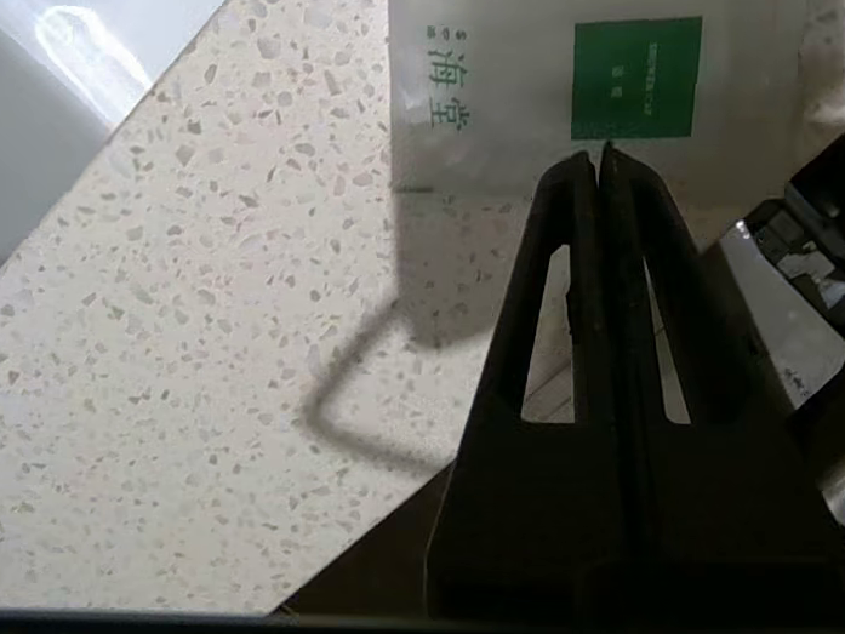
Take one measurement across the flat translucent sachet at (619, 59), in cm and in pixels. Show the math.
Real size ≈ 9.3 cm
Edges: (390, 59), (796, 60)
Size in the image = √((796 - 390)² + (60 - 59)²) = 406 px
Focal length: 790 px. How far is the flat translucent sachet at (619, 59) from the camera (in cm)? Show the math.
Depth = focal length × real size / size in the image = 790 × 9.3 / 406 = 18.1 cm
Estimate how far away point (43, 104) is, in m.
0.31
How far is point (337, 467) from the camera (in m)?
0.23
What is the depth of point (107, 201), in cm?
21.0
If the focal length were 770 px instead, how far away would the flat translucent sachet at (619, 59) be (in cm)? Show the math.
Depth = focal length × real size / size in the image = 770 × 9.3 / 406 = 17.6 cm
